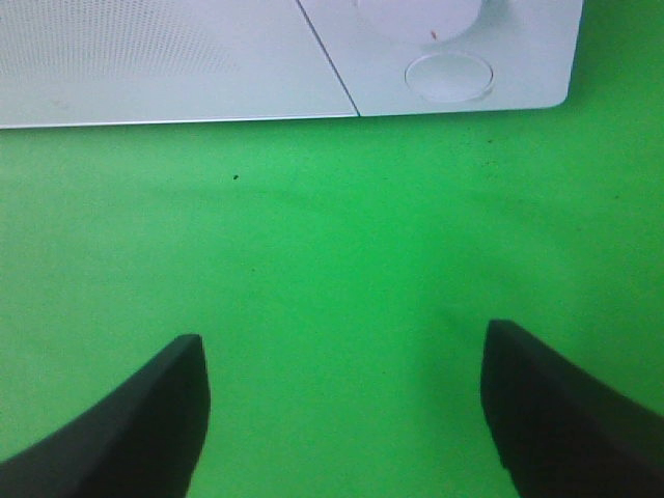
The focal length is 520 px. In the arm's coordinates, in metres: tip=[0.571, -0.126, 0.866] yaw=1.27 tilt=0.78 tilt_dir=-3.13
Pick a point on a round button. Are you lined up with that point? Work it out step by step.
Round button: pixel (448, 78)
Going straight down, the gripper lands at: (398, 395)
Error right in the picture ≈ 0.033 m
Error up in the picture ≈ 0.103 m
Picture right, in the arm's axes = (cos(yaw), sin(yaw)) = (cos(1.27), sin(1.27)) = (0.296, 0.955)
Picture up, in the arm's axes = (-sin(yaw), cos(yaw)) = (-0.955, 0.296)
Move = error right · picture right + error up · picture up = 0.033 · (0.296, 0.955) + 0.103 · (-0.955, 0.296) = (-0.089, 0.062) m
Goal = tip + move = (0.571, -0.126) + (-0.089, 0.062) = (0.482, -0.064) m
Length of the move = √((-0.089)² + 0.062²) = 0.108 m
Lined up (within 0.02 m)? 0.108 ≥ 0.02, so no
